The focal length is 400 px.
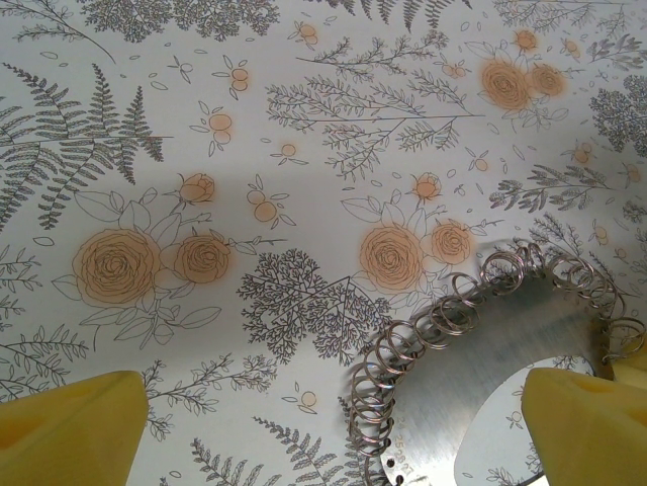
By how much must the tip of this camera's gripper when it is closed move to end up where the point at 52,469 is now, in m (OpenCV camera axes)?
(-0.047, 0.003, -0.029)

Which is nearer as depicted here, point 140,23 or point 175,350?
point 175,350

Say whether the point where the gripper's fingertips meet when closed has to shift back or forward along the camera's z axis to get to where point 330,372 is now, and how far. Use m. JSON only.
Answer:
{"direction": "forward", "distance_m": 0.111}

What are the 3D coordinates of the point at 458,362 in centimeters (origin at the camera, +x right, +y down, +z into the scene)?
(7.4, 6.7, 22.2)

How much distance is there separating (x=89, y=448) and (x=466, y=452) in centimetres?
19.5

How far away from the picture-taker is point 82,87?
21.9cm

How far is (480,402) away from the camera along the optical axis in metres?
0.219

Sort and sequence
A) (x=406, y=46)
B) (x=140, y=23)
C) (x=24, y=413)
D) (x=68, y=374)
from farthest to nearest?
(x=406, y=46) > (x=140, y=23) > (x=68, y=374) > (x=24, y=413)

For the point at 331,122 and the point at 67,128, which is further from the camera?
the point at 331,122

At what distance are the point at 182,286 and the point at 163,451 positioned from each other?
0.076 meters

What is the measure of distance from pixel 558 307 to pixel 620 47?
0.258m

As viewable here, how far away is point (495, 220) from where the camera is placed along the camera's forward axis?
258mm

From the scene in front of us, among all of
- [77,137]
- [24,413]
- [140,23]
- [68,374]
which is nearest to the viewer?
[24,413]

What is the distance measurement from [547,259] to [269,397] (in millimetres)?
197

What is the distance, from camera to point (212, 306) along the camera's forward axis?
7.92 inches

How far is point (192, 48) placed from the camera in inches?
9.57

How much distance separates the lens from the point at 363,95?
263mm

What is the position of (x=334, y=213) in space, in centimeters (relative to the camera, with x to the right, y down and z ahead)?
(0.4, -1.8, 23.2)

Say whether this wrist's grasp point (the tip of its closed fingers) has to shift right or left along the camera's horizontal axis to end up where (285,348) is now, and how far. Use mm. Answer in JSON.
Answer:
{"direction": "left", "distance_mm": 23}

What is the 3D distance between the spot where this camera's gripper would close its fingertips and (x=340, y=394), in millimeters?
118

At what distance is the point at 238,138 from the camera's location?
232mm

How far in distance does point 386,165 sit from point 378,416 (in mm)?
148

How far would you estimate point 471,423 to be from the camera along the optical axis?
0.214 meters

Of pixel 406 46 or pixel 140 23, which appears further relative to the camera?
pixel 406 46

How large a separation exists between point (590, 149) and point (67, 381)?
0.368 meters

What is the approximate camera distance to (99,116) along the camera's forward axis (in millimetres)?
217

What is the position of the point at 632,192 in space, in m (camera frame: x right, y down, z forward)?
(0.231, -0.038, 0.295)
